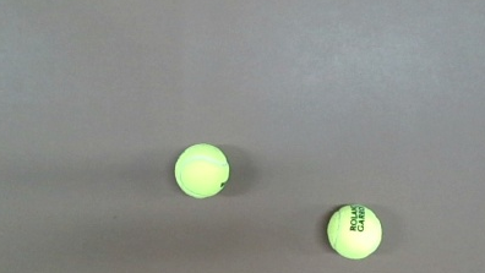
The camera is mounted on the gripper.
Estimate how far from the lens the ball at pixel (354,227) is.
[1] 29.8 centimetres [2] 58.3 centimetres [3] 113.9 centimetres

2

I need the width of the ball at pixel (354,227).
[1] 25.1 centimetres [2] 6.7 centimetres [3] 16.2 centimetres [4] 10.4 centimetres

2

